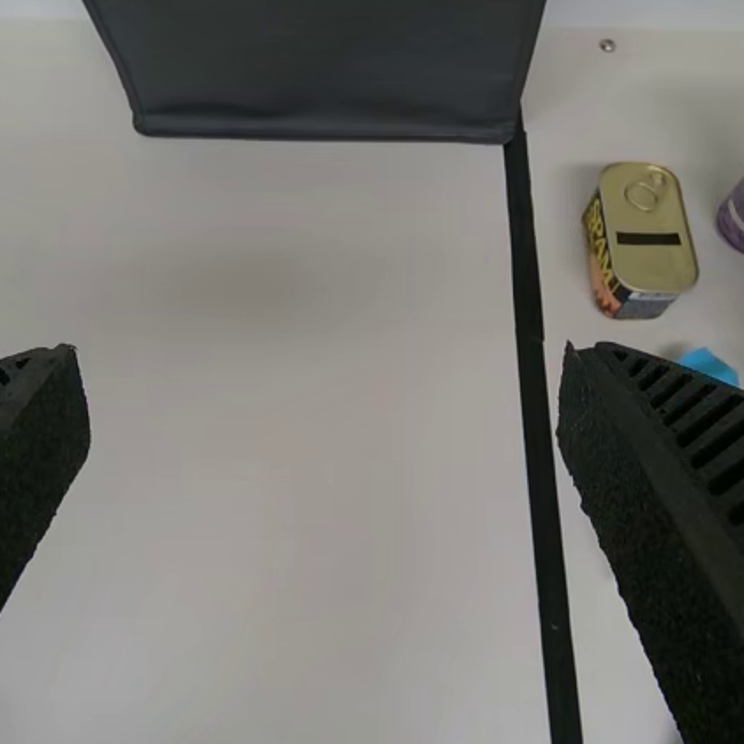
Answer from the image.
Set the gripper width for the tin located at x=637, y=228: how wide is it, in cm?

The breadth of the tin located at x=637, y=228 is about 7 cm.

How long is the tin located at x=637, y=228 in reality, in cm?

Judging from the image, the tin located at x=637, y=228 is about 11 cm long.

What's the camera depth reading for the tin located at x=637, y=228, in cm?

The camera is separated from the tin located at x=637, y=228 by 46 cm.

